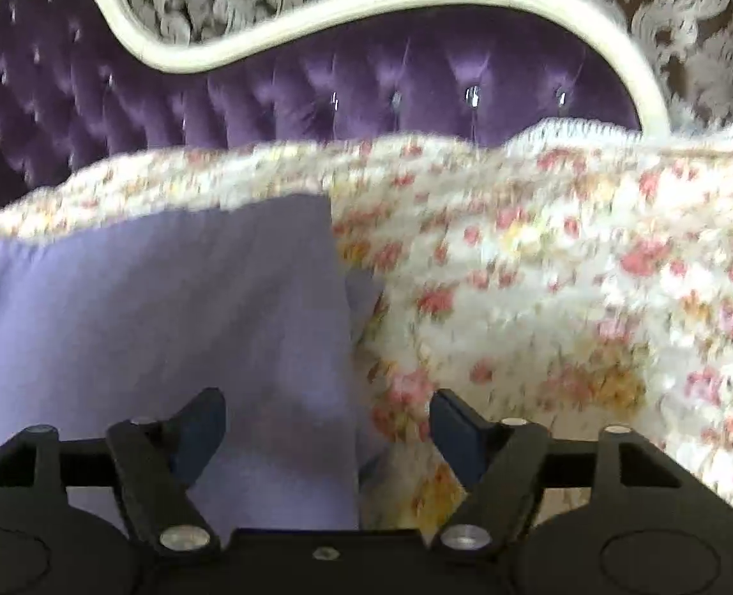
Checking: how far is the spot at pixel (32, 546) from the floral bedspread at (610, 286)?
Approx. 30.7 cm.
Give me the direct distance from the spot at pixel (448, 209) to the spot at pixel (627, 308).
Approx. 17.9 cm.
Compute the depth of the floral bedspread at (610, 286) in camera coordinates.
Approx. 27.5 cm.
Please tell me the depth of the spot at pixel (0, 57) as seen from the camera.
Approx. 65.6 cm.
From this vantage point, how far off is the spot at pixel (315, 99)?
Approx. 58.8 cm.
